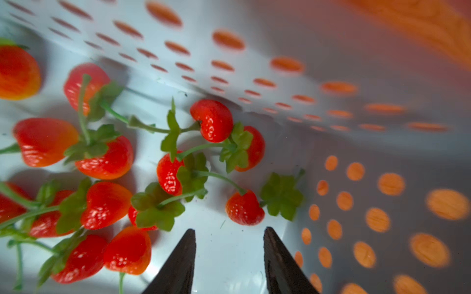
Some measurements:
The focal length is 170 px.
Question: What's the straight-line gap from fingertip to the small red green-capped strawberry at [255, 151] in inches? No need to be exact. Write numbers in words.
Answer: Two inches

